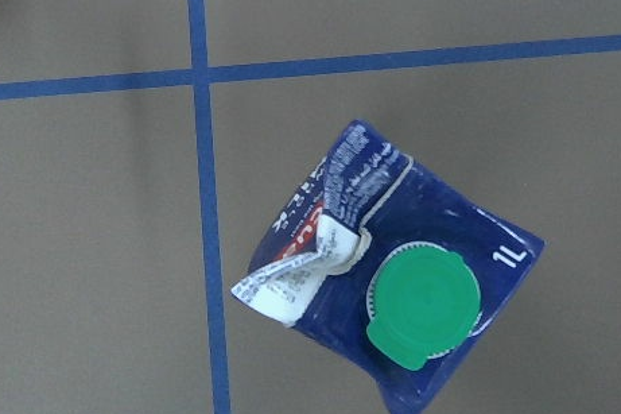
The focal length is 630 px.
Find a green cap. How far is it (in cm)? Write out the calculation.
Position in the image: (426, 289)
Opposite edges: (394, 361), (449, 252)
Apparent span = √((449 − 394)² + (361 − 252)²) = 122 px
Actual span ≈ 3.5 cm
Depth = focal length × actual span ÷ apparent span = 630 × 3.5 ÷ 122 = 18.1 cm
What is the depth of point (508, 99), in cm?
38.5
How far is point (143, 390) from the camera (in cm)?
37.4
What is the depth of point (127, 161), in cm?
38.3
